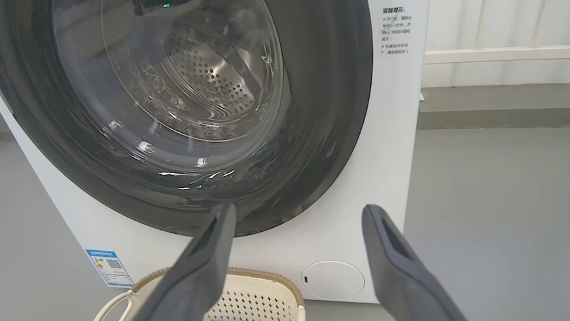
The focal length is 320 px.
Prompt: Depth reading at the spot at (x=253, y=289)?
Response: 51.6 cm

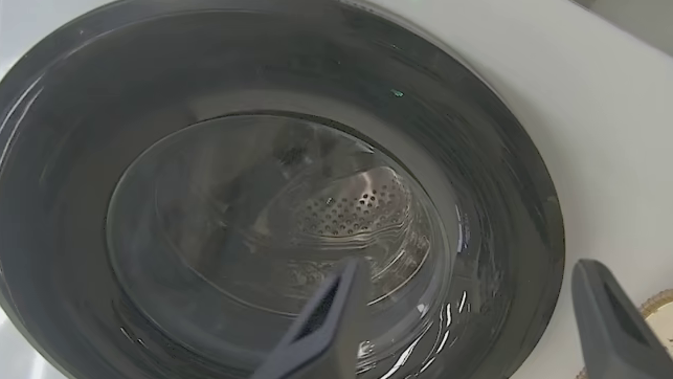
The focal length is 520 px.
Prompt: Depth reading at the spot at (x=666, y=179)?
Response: 40.5 cm

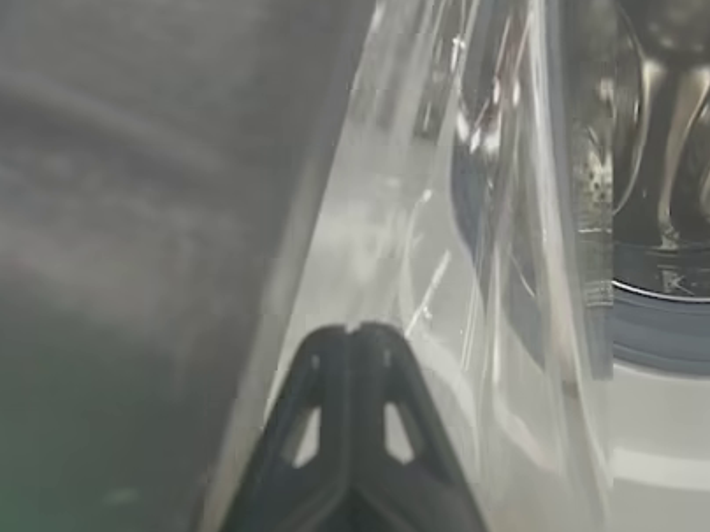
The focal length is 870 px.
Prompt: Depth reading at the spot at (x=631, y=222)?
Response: 54.6 cm

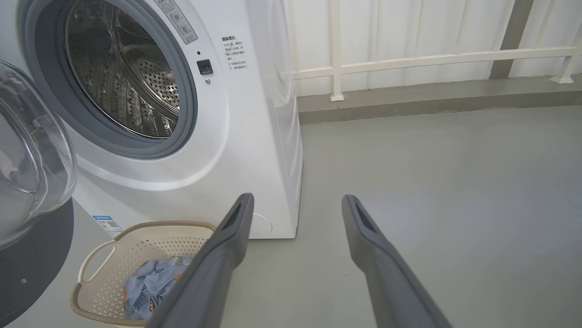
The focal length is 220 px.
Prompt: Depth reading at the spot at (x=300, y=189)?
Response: 73.7 cm

